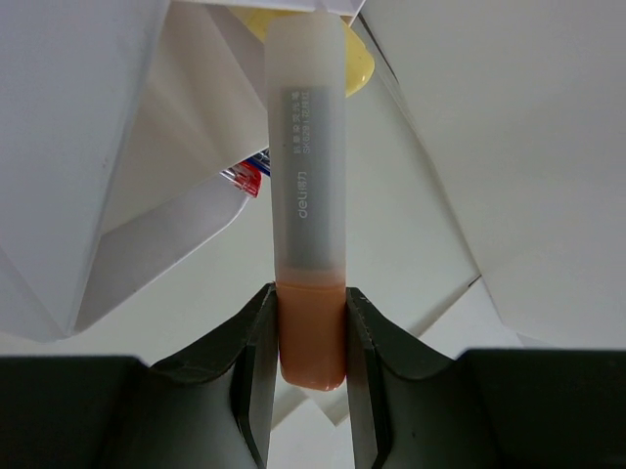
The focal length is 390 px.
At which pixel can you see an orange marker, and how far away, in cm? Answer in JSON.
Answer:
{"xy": [308, 195], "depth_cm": 11.1}

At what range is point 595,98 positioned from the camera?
1.026 ft

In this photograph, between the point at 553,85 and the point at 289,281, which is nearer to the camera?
the point at 289,281

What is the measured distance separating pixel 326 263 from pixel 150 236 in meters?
0.076

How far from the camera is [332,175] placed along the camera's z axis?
0.111m

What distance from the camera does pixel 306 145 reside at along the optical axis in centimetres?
10.8

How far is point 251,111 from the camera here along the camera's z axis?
142 mm

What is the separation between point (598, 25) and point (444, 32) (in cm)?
15.1

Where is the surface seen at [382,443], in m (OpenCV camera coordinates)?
(0.012, 0.035, 0.064)

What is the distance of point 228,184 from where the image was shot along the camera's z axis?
18.1cm

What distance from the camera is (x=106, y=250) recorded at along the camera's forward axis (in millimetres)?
134

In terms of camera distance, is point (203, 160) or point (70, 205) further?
point (203, 160)

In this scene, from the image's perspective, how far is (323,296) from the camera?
118 mm

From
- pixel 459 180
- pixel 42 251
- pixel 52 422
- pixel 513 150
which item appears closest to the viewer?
pixel 52 422

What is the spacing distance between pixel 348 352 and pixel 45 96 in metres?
0.088

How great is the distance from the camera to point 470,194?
1.677 ft

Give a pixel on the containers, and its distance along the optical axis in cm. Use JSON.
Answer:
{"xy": [88, 166], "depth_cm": 7.6}

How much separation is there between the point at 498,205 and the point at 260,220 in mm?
297

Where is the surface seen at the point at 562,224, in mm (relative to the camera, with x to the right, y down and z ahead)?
(272, -9, 410)
